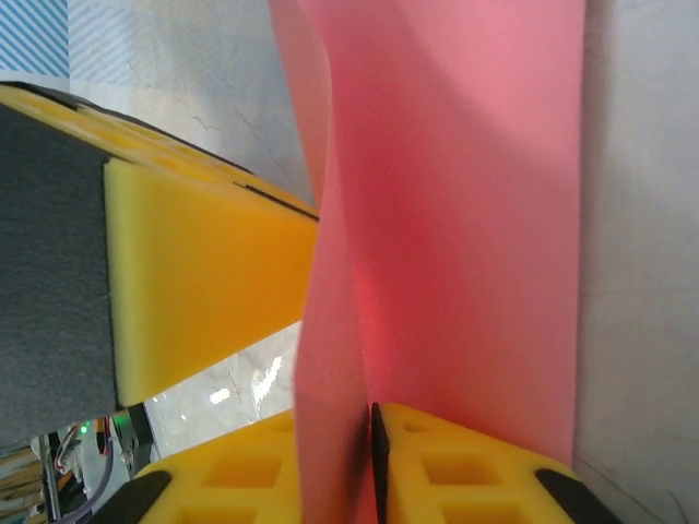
1. how much further does the gripper need to advance to be level with the salmon-pink paper sheet located at (440, 130)
1.5 cm.
2. gripper to the salmon-pink paper sheet located at (440, 130): go left or go right?
A. right B. left
A. right
3. How much higher or lower than the tool line is the salmon-pink paper sheet located at (440, 130), as seen by the wrist camera?
A. up by 5.9 cm B. down by 5.9 cm
A. up by 5.9 cm
